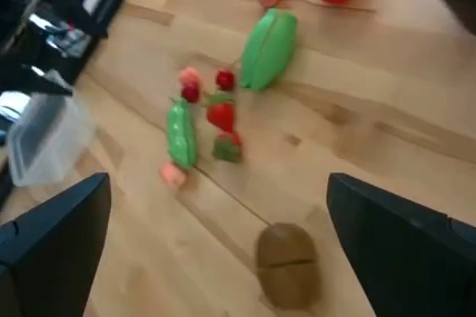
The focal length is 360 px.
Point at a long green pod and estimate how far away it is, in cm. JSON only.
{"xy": [180, 126], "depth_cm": 43.8}
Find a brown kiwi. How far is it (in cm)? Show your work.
Pixel: (284, 244)
Endpoints: (257, 266), (315, 266)
Apparent size = 315 - 257 = 58 px
Physical size ≈ 4.4 cm
Depth = focal length · physical size / apparent size = 360 · 4.4 / 58 = 27.3 cm
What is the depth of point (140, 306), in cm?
40.6
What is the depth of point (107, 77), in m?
0.660
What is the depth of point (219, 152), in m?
0.376
